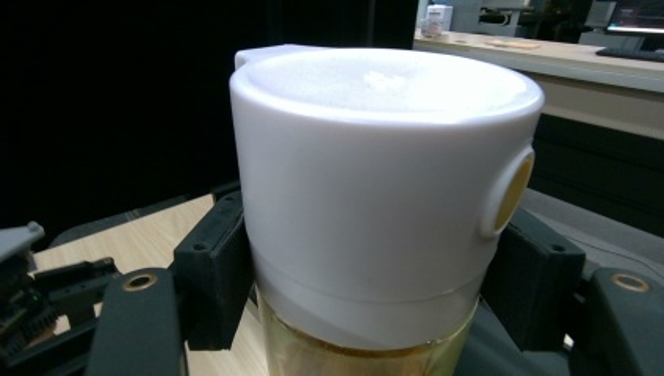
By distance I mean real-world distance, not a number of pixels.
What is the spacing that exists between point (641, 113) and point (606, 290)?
1.582 meters

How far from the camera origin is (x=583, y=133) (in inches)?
10.62

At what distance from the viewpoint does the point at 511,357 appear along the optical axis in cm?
32.1

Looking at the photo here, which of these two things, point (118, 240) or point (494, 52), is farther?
point (494, 52)

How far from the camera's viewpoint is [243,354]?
329 millimetres

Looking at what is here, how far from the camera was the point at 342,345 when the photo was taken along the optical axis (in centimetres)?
6.1

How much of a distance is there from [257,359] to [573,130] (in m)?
0.345

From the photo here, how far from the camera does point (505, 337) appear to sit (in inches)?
13.42

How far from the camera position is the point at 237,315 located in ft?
0.254

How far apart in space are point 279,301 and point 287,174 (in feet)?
0.092

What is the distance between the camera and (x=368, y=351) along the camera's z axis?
0.062 meters

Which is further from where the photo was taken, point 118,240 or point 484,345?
point 118,240

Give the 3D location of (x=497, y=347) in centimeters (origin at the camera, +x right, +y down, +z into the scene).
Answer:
(16.4, 15.5, 33.2)

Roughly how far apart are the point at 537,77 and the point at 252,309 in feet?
4.982

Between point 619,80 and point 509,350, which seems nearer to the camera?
point 509,350

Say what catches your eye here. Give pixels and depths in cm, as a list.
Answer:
- jar [376, 204]: 4.6 cm

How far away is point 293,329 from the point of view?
65 mm

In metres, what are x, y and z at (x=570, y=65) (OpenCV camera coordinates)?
(0.937, -0.485, 1.314)
